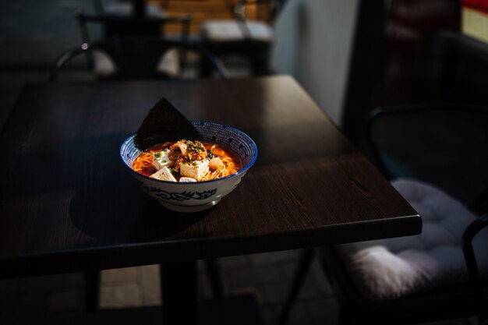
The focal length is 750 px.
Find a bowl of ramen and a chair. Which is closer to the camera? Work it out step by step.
Bowl of ramen: pixel (192, 166), depth ~ 108.9 cm
Chair: pixel (137, 59), depth ~ 196.3 cm
Depths: 108.9 < 196.3
Closer: bowl of ramen
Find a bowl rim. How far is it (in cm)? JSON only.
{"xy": [193, 182], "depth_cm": 104.6}
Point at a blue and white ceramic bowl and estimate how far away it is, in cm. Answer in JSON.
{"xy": [196, 189], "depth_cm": 105.7}
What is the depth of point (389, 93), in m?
2.628
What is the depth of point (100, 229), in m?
1.083
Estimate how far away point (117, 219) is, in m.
1.105
